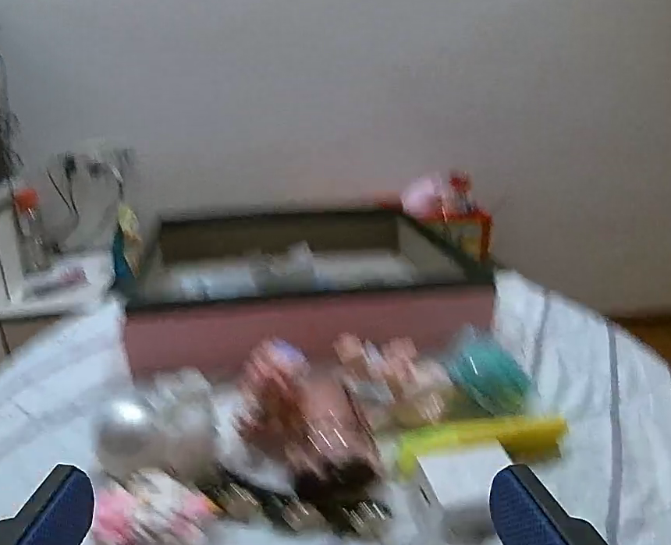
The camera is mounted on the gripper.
Query: I'm wondering how far the spot at (431, 151) is from the spot at (104, 228). Use feet.
Result: 3.5
Query: I'm wondering how far the spot at (357, 5) is from the spot at (601, 26). Use feet.
Result: 3.3
Query: I'm wondering how far the spot at (444, 137) is from the spot at (562, 374). Use feet.
Result: 4.3
Query: Identify whichever of the spot at (431, 151) and the spot at (562, 374) lies farther from the camera.
Result: spot at (431, 151)
